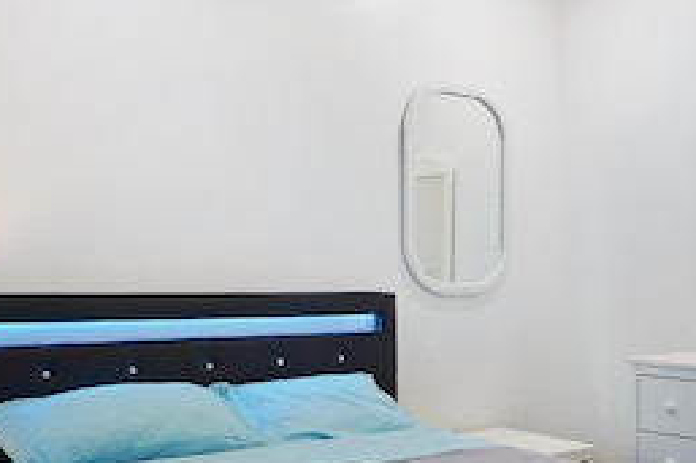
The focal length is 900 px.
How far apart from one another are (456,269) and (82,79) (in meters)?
1.79

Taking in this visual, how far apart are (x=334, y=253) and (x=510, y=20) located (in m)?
1.54

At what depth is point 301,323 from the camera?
3.62m

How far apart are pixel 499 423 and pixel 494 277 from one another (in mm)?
715

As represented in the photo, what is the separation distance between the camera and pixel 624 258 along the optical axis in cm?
422

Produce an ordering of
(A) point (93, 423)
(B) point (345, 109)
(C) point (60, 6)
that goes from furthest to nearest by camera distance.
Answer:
1. (B) point (345, 109)
2. (C) point (60, 6)
3. (A) point (93, 423)

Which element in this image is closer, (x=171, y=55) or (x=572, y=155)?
(x=171, y=55)

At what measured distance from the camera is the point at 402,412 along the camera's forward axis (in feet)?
11.0

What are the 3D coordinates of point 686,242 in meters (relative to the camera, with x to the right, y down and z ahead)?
(1.53, 0.05, 3.94)

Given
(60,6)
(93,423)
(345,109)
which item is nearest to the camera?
(93,423)

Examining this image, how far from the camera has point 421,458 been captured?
285 centimetres

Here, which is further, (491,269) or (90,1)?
(491,269)

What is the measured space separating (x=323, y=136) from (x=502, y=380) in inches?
57.8

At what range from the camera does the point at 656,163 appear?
4085mm

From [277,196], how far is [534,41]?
169 cm

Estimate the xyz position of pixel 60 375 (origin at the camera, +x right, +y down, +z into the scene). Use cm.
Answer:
(-93, 48, 305)

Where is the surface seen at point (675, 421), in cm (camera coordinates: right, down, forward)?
(131, 76, 343)

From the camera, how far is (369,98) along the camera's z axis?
3.95 m

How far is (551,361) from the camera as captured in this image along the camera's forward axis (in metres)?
4.42

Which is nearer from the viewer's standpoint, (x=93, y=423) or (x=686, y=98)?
(x=93, y=423)

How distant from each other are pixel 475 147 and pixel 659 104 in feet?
2.84

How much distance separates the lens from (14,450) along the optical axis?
107 inches

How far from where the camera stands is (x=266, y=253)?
3.64m
